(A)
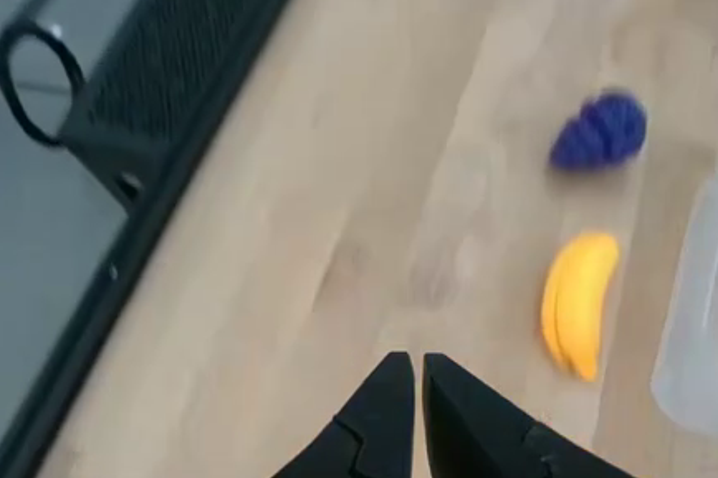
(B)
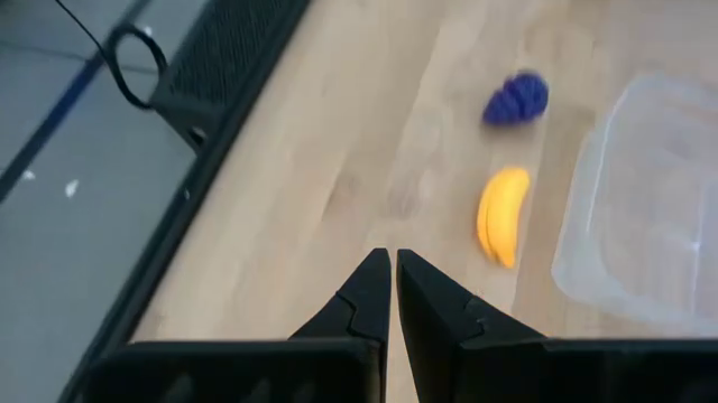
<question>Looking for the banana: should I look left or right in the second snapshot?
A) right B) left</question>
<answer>A) right</answer>
